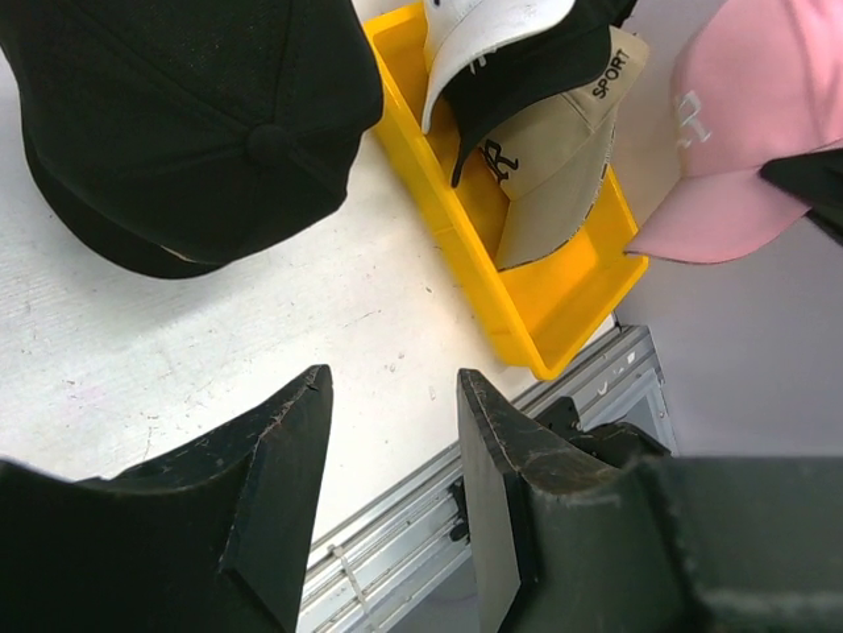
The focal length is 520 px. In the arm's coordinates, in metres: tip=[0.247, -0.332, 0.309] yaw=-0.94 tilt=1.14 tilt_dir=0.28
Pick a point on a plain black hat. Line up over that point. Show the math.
Plain black hat: at (185, 119)
Going straight down, the gripper lands at: (170, 387)
Gap right in the picture: about -0.048 m (as if seen from straight overhead; perspective puts the point's pixel right of the landing spot)
Gap up in the picture: about 0.095 m
Picture right, in the arm's axes = (cos(yaw), sin(yaw)) = (cos(-0.94), sin(-0.94)) = (0.590, -0.808)
Picture up, in the arm's axes = (-sin(yaw), cos(yaw)) = (0.808, 0.590)
Move = gap right * picture right + gap up * picture up = -0.048 * (0.590, -0.808) + 0.095 * (0.808, 0.590) = (0.048, 0.095) m
Target = tip + move = (0.247, -0.332) + (0.048, 0.095) = (0.295, -0.237) m
Length of the move = sqrt(0.048^2 + 0.095^2) = 0.106 m
Lined up before the move (within 0.02 m)? 0.106 >= 0.02, so no
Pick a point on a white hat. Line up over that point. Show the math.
White hat: at (481, 33)
Going straight down, the gripper lands at: (170, 387)
Gap right in the picture: about 0.159 m
Gap up in the picture: about 0.258 m
Picture right, in the arm's axes = (cos(yaw), sin(yaw)) = (cos(-0.94), sin(-0.94)) = (0.590, -0.808)
Picture up, in the arm's axes = (-sin(yaw), cos(yaw)) = (0.808, 0.590)
Move = gap right * picture right + gap up * picture up = 0.159 * (0.590, -0.808) + 0.258 * (0.808, 0.590) = (0.302, 0.024) m
Target = tip + move = (0.247, -0.332) + (0.302, 0.024) = (0.549, -0.308) m
Length of the move = sqrt(0.302^2 + 0.024^2) = 0.303 m
Lined up before the move (within 0.02 m)? 0.303 >= 0.02, so no
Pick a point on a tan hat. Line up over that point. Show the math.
Tan hat: at (553, 178)
Going straight down, the gripper lands at: (170, 387)
Gap right in the picture: about 0.274 m
Gap up in the picture: about 0.186 m
Picture right, in the arm's axes = (cos(yaw), sin(yaw)) = (cos(-0.94), sin(-0.94)) = (0.590, -0.808)
Picture up, in the arm's axes = (-sin(yaw), cos(yaw)) = (0.808, 0.590)
Move = gap right * picture right + gap up * picture up = 0.274 * (0.590, -0.808) + 0.186 * (0.808, 0.590) = (0.312, -0.112) m
Target = tip + move = (0.247, -0.332) + (0.312, -0.112) = (0.559, -0.444) m
Length of the move = sqrt(0.312^2 + (-0.112)^2) = 0.331 m
Lined up before the move (within 0.02 m)? 0.331 >= 0.02, so no
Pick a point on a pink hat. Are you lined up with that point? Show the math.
Pink hat: at (751, 119)
Going straight down, the gripper lands at: (170, 387)
Gap right in the picture: about 0.292 m
Gap up in the picture: about 0.182 m
Picture right, in the arm's axes = (cos(yaw), sin(yaw)) = (cos(-0.94), sin(-0.94)) = (0.590, -0.808)
Picture up, in the arm's axes = (-sin(yaw), cos(yaw)) = (0.808, 0.590)
Move = gap right * picture right + gap up * picture up = 0.292 * (0.590, -0.808) + 0.182 * (0.808, 0.590) = (0.319, -0.129) m
Target = tip + move = (0.247, -0.332) + (0.319, -0.129) = (0.566, -0.461) m
Length of the move = sqrt(0.319^2 + (-0.129)^2) = 0.344 m
Lined up (within 0.02 m)? 0.344 >= 0.02, so no
